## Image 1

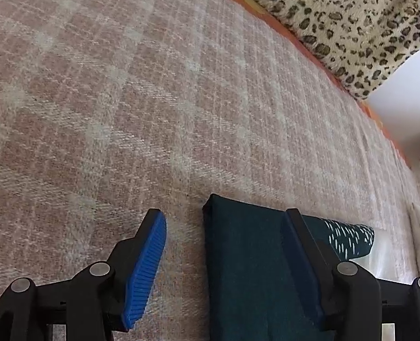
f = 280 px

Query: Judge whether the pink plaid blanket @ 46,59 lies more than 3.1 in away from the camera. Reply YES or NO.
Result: YES
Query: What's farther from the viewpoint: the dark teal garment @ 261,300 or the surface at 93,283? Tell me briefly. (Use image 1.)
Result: It's the dark teal garment @ 261,300.
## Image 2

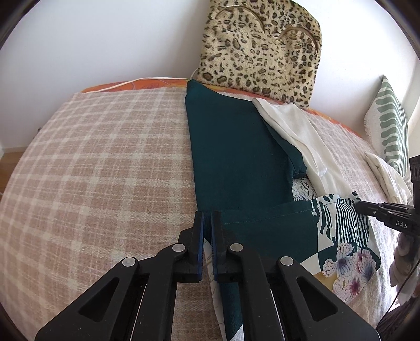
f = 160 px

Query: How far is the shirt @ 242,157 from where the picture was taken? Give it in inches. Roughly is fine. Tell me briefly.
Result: Approximately 8 in.
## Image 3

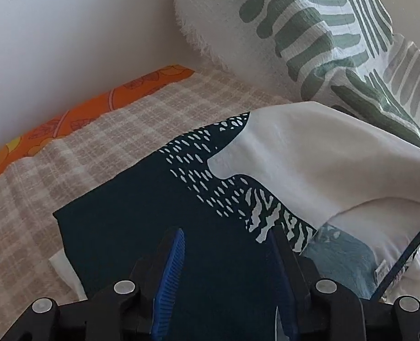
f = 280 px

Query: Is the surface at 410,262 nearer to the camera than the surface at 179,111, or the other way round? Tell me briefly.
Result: The surface at 410,262 is the nearer one.
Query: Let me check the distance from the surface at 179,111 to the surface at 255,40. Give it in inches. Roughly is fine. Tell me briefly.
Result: roughly 8 in
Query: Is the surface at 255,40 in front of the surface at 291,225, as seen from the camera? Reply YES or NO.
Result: NO
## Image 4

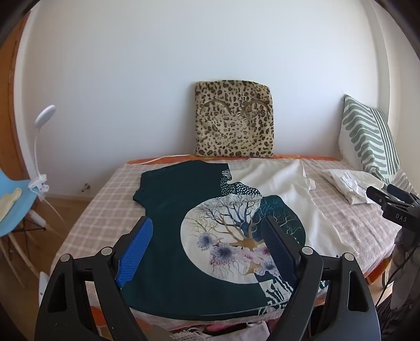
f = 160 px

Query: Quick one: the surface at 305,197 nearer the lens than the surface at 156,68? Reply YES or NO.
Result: YES
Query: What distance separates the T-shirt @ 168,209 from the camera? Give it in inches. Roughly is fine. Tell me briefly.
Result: I'd say 16 in.
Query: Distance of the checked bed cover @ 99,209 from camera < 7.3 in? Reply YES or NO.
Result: NO
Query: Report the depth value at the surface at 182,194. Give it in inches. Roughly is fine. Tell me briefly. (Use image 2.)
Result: It's about 6 in away.
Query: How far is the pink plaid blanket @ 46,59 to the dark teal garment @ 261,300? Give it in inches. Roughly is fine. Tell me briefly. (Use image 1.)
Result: About 7 in, straight-line.
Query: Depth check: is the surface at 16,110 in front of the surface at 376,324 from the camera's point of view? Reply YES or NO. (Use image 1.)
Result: NO
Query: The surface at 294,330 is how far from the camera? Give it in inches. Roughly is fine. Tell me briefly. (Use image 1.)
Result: Looks like 6 in.
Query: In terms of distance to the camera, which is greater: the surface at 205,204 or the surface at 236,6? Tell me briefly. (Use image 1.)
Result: It would be the surface at 236,6.
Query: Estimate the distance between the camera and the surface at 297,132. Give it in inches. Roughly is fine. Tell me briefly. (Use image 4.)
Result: Maybe 30 in.
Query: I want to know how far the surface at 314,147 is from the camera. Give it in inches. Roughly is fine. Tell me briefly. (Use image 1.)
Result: About 11 in from the camera.
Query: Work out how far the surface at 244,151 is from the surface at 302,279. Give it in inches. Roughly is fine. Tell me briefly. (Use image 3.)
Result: It's about 6 in.
